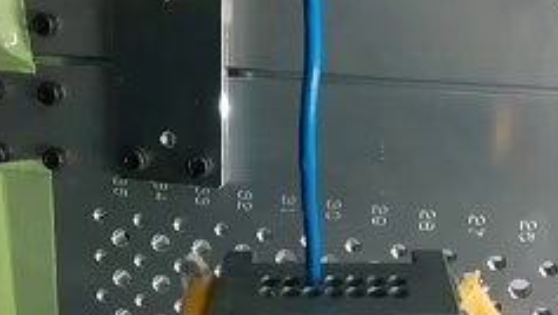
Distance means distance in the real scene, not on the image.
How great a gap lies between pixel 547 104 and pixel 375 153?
6.9 centimetres

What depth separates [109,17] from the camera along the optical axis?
312 millimetres

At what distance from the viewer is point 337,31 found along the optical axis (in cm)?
28.4

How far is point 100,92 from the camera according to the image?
1.050 feet

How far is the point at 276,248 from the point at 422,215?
0.067 meters

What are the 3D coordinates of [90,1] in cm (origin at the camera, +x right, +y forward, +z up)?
(-8.0, 31.2, 6.6)

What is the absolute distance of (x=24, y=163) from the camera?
0.337m

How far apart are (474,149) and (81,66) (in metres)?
0.173

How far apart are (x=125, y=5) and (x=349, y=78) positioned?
0.099 meters

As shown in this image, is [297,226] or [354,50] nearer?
[354,50]

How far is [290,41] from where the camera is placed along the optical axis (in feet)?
0.952

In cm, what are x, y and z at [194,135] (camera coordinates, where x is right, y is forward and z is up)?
(-3.6, 30.6, 0.9)

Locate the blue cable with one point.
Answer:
[309, 78]

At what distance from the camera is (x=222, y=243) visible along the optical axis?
1.043 feet

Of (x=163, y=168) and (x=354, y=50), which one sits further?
(x=163, y=168)

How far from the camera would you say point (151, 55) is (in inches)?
12.03

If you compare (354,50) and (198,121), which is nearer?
(354,50)

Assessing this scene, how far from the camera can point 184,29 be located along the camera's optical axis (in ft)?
0.979
